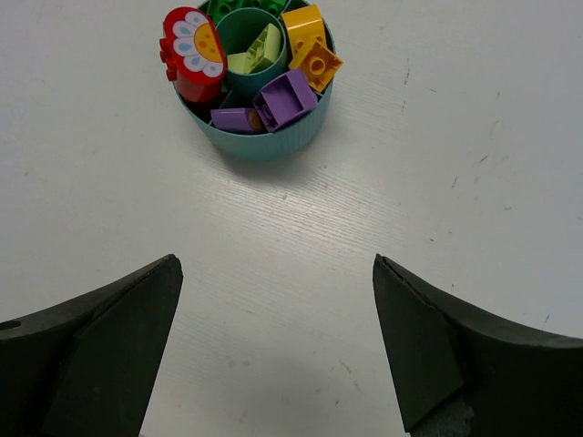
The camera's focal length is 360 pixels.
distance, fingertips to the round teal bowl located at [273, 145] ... 205 mm
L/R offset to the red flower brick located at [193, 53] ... Left 70 mm
